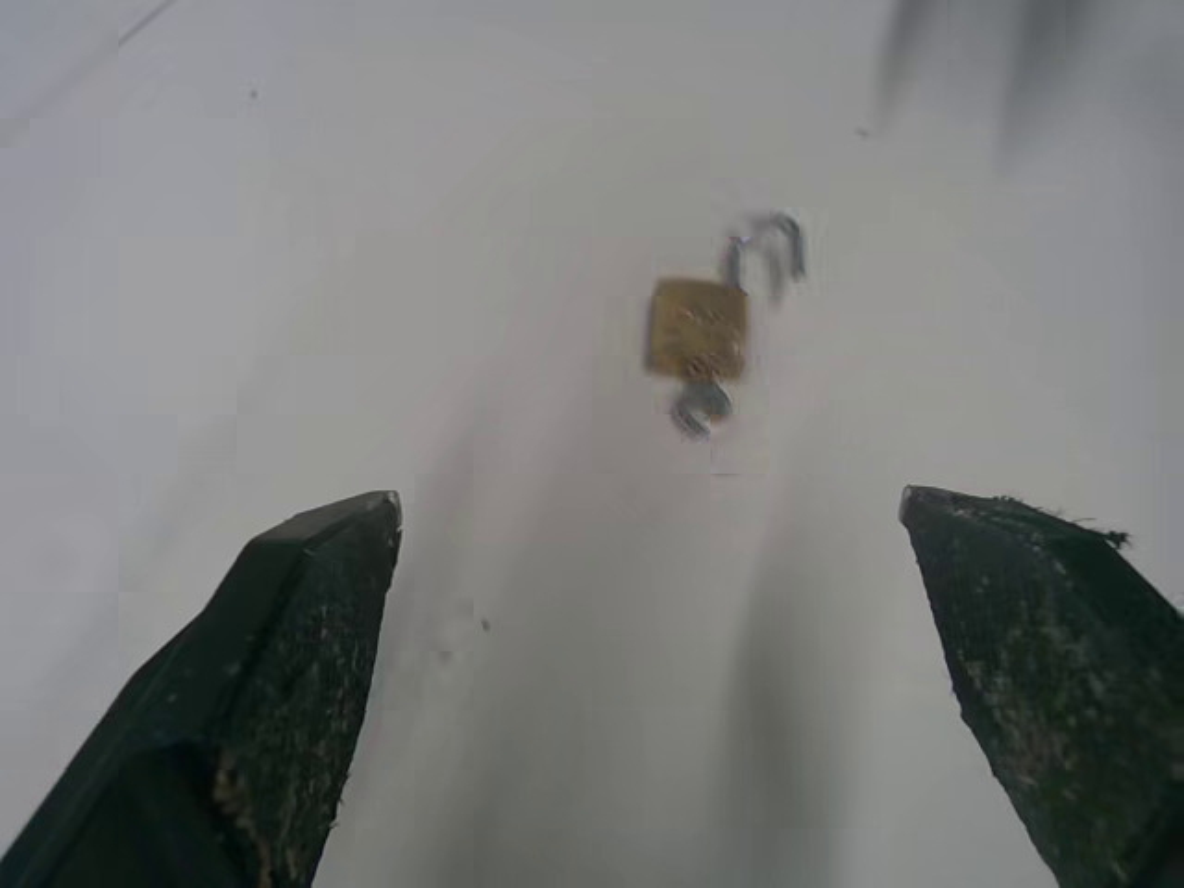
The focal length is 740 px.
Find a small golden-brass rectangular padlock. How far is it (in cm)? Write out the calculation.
Pixel: (700, 315)
Opposite edges: (652, 327), (746, 333)
Size in the image = sqrt((746 - 652)**2 + (333 - 327)**2) = 94 px
Physical size ~ 2.4 cm
Depth = focal length * physical size / size in the image = 740 * 2.4 / 94 = 18.9 cm
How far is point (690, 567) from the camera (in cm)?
15.6
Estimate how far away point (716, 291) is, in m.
0.188
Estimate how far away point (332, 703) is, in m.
0.077
